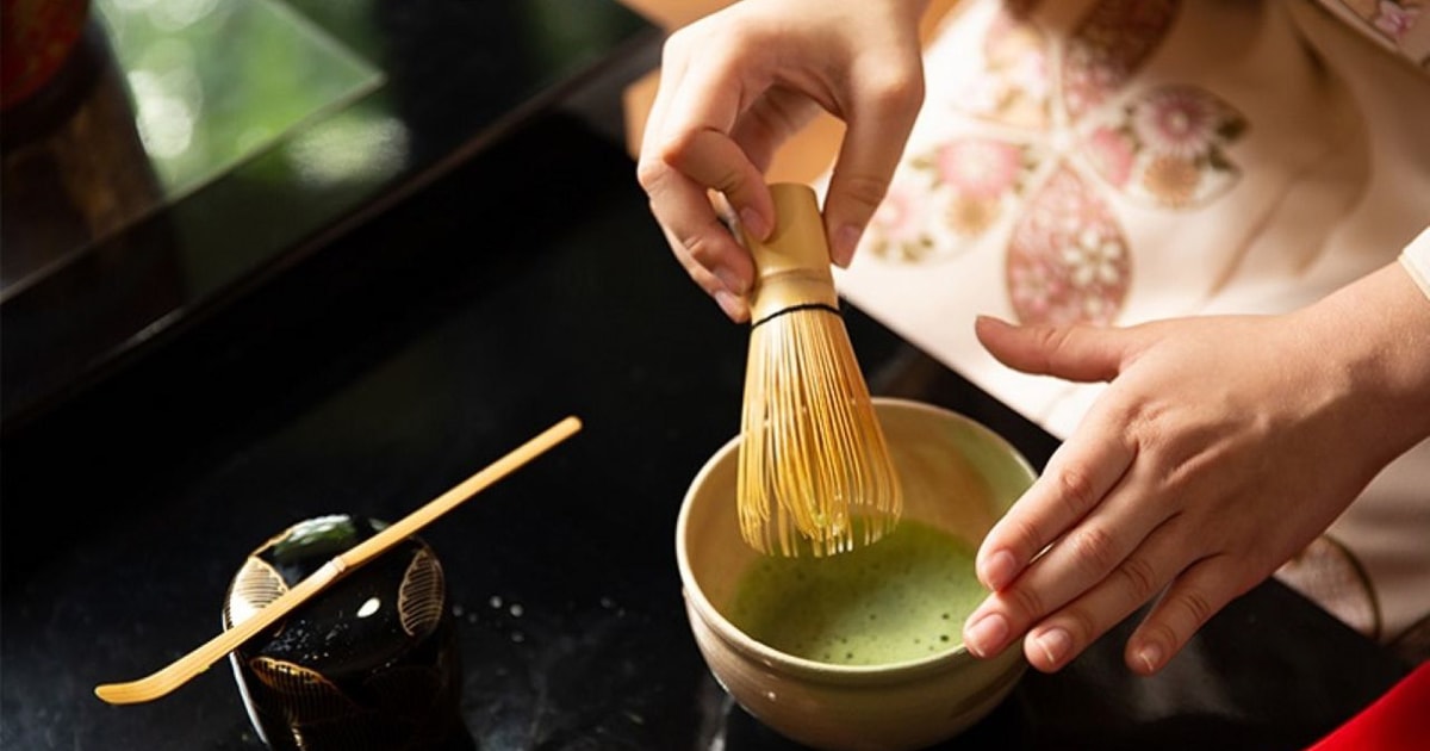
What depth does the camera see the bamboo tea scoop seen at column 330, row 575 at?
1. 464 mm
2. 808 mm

2

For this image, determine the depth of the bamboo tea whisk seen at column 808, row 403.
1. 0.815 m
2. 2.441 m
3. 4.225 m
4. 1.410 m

1

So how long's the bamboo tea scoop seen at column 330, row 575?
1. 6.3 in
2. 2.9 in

1

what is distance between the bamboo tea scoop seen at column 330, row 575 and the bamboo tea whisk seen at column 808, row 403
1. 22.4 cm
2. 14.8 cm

2

